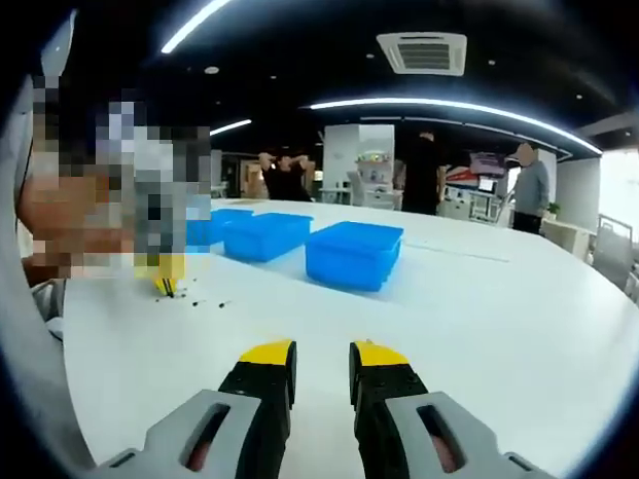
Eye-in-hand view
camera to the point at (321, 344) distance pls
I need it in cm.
About 17.1 cm
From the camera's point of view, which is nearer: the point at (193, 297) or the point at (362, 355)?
The point at (362, 355)
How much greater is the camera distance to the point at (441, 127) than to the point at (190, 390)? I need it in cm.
About 395.3 cm
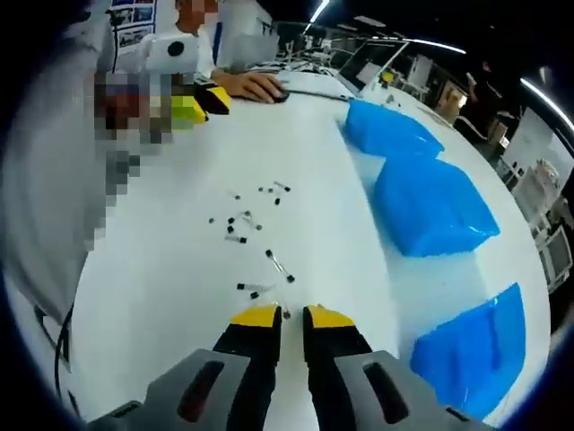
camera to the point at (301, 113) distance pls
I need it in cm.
About 33.7 cm
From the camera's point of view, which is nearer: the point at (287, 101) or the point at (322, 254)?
The point at (322, 254)
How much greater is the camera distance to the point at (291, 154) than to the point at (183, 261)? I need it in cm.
About 10.3 cm
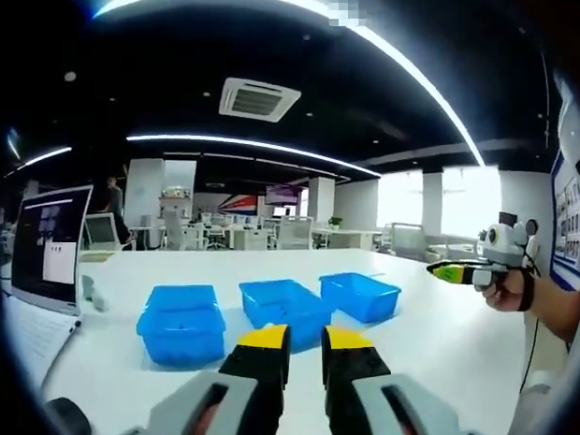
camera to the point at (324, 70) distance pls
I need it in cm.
About 173.3 cm
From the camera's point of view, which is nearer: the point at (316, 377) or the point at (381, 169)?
The point at (316, 377)
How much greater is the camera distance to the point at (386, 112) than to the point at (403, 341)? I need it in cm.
About 214.6 cm
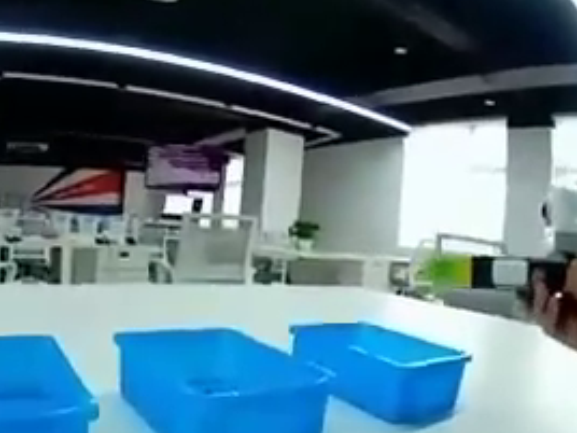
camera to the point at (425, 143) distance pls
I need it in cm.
About 528.6 cm
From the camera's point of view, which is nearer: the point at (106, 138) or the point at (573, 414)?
The point at (573, 414)
